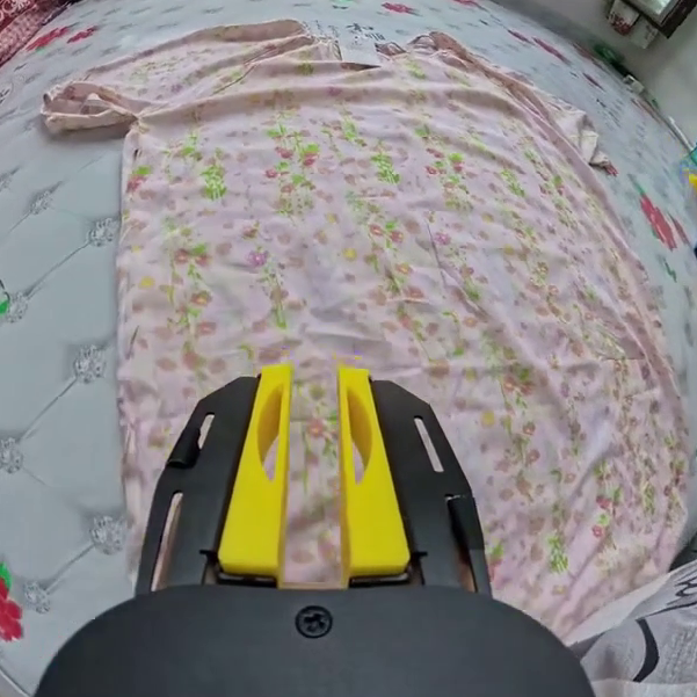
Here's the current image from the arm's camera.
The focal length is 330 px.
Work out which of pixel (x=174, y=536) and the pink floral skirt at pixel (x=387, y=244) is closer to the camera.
pixel (x=174, y=536)
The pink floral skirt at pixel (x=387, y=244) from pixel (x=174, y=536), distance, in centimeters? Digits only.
27.2
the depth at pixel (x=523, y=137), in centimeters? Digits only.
39.5
